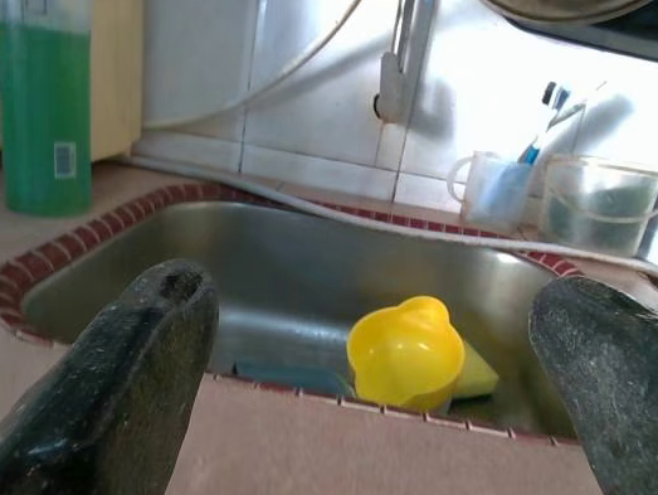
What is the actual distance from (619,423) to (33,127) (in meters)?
0.399

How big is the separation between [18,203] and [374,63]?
0.385 metres

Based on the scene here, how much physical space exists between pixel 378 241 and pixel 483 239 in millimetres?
109

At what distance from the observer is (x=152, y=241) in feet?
1.533

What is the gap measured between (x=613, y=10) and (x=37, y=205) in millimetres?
545

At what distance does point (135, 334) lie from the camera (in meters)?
0.070

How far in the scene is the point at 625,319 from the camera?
3.01 inches

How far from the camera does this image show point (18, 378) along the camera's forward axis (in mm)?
211

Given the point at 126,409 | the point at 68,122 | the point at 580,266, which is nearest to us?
the point at 126,409

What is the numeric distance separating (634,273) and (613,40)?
24.9 cm

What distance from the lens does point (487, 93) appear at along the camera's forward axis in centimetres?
57.0

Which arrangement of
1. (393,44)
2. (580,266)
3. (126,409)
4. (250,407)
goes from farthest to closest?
(393,44)
(580,266)
(250,407)
(126,409)

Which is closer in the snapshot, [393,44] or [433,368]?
[433,368]

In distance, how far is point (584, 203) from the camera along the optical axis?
19.05 inches

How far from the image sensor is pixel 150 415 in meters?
0.069

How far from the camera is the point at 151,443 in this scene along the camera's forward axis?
0.070m

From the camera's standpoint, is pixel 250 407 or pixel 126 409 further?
pixel 250 407

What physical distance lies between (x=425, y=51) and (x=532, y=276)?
10.82 inches

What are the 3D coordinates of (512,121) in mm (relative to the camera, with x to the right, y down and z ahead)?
(213, -146, 576)

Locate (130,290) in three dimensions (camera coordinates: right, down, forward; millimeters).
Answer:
(-33, 7, 83)

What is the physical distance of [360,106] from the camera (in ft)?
1.926

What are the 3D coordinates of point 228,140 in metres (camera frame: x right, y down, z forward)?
(-0.121, -0.129, 0.612)

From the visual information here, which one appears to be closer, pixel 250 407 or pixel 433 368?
pixel 250 407
